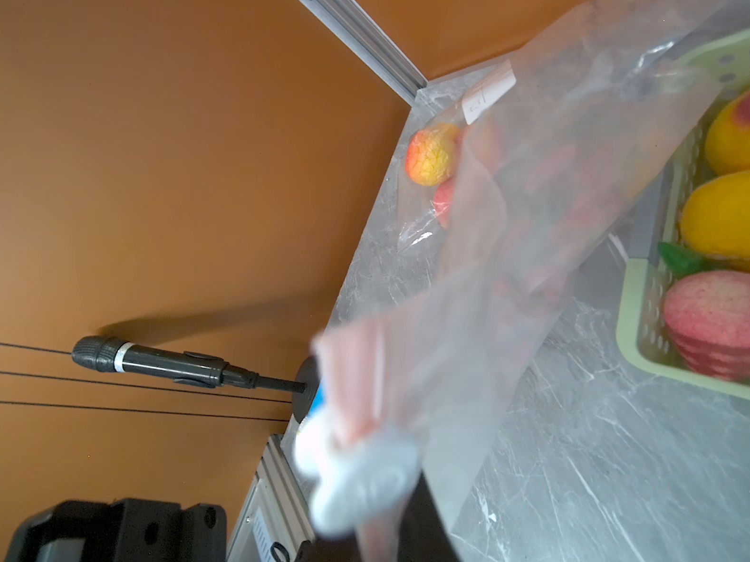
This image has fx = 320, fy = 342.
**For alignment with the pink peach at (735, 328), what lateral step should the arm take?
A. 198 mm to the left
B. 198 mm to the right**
B

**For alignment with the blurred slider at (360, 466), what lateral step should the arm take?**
6 mm to the left

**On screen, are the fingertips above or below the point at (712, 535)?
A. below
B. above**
B

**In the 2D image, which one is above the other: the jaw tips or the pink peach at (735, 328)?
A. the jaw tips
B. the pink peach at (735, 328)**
B

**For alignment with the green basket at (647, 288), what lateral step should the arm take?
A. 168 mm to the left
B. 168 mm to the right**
B

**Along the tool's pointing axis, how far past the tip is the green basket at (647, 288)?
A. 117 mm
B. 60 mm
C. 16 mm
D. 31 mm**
A

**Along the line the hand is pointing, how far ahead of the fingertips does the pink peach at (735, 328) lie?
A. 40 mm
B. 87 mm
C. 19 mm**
B

